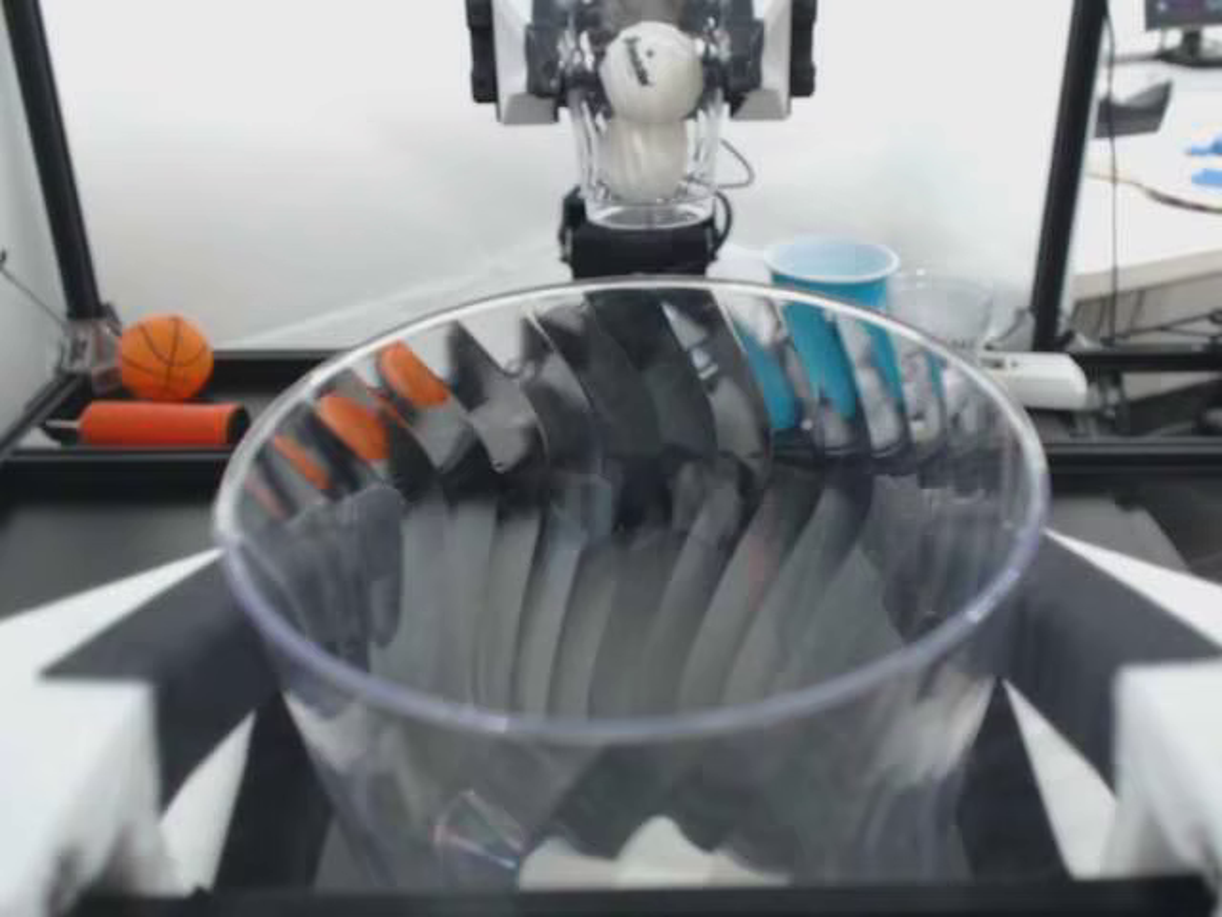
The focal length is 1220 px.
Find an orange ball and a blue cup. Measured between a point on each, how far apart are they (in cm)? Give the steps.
Orange ball: pixel (163, 356), depth ~ 88.5 cm
Blue cup: pixel (831, 268), depth ~ 85.4 cm
Gap across the image ~ 48.4 cm
Depth gap = 88.5 - 85.4 = 3.1 cm
Distance = sqrt(gap across the image**2 + depth gap**2) = sqrt(48.4**2 + 3.1**2) = 48.5 cm
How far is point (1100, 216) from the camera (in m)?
1.193
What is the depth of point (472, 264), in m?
1.082
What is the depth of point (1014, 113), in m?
0.917
